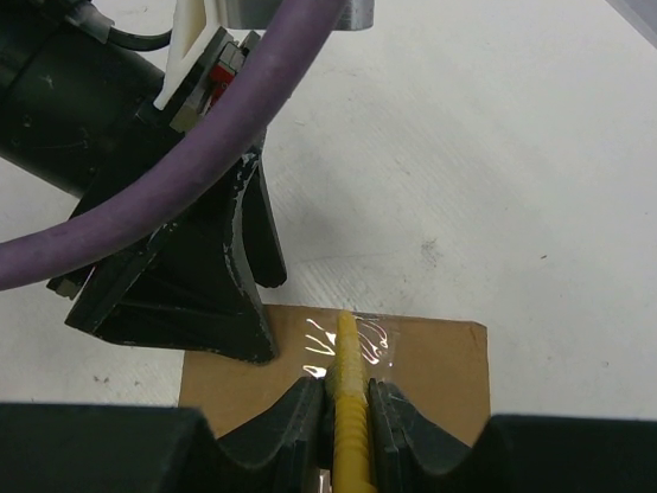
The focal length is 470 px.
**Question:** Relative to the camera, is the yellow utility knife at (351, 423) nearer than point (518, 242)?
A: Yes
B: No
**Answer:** A: Yes

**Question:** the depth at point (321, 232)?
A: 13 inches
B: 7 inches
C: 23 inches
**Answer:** A: 13 inches

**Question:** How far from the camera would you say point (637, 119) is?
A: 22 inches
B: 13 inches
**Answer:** B: 13 inches

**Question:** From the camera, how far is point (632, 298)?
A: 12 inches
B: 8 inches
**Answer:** A: 12 inches

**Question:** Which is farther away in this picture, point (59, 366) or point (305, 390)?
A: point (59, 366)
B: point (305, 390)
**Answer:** A: point (59, 366)

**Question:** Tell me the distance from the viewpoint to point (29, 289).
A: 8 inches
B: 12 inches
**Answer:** B: 12 inches

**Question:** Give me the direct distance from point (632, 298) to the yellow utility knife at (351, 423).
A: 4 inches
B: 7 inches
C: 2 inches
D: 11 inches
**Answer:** D: 11 inches

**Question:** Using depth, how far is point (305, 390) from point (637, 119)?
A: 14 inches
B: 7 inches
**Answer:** A: 14 inches

